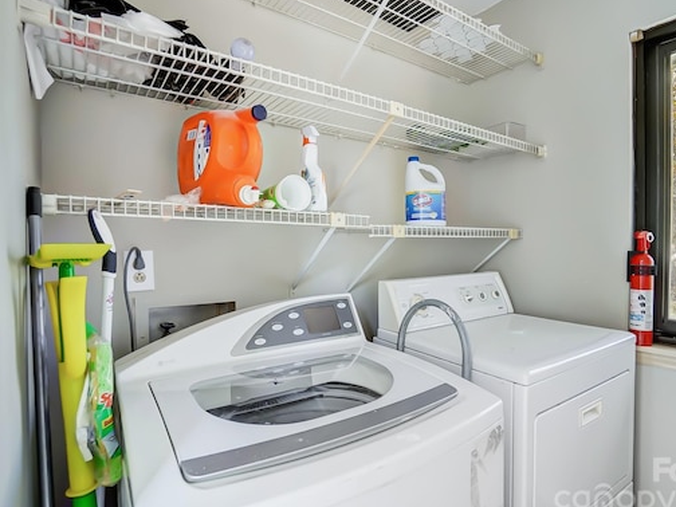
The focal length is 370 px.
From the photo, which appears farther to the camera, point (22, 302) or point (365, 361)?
point (365, 361)

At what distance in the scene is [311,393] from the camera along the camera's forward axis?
133 centimetres

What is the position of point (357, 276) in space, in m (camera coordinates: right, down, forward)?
(0.11, 0.13, 2.02)

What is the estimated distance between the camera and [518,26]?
2.12 m

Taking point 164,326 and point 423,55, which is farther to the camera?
point 423,55

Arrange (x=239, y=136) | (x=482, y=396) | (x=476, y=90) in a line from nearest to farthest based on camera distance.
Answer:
(x=482, y=396) < (x=239, y=136) < (x=476, y=90)

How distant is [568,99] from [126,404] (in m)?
2.35

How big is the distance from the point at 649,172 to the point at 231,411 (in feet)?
6.84

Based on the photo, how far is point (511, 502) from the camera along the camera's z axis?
1.16m

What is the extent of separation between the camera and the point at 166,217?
47.1 inches

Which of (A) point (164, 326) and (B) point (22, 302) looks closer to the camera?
(B) point (22, 302)

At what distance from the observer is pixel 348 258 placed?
2.00 m

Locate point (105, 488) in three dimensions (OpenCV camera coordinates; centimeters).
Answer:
(-69, 70, 115)

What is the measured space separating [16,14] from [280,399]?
126cm

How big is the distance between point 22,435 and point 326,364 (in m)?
0.85

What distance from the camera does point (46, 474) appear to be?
952mm

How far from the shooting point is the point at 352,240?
2.01 meters

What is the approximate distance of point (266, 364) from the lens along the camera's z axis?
1358 mm

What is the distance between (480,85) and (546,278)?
1310mm

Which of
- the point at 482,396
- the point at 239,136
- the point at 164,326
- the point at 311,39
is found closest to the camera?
the point at 482,396

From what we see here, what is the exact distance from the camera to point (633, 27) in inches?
65.6

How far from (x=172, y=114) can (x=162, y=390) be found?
1059mm

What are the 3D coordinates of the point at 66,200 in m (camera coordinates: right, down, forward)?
(-0.78, -0.15, 1.13)
